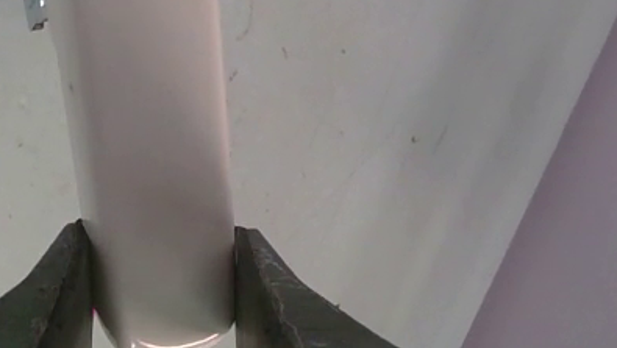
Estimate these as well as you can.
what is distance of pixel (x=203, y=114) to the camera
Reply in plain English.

It's 0.122 m away.

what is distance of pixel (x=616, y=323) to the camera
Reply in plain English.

It's 0.802 m away.

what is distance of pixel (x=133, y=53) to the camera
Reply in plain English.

It's 0.113 m away.

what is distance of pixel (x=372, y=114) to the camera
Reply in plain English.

It's 0.432 m away.

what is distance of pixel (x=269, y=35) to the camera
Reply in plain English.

It's 0.317 m away.

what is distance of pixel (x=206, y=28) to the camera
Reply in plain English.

It's 0.119 m away.

